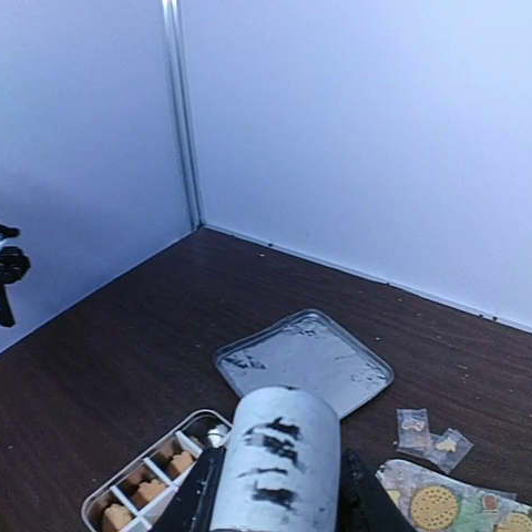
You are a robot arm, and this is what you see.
Input: If columns are counted from the image's left edge, is the golden cookie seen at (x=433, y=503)'s column number minus the white cylinder seen at (x=278, y=482)'s negative or positive?
Output: positive
Input: After a 90-degree counterclockwise rotation of the image, is the white cylinder seen at (x=278, y=482) positioned above or below the golden cookie?
Output: below
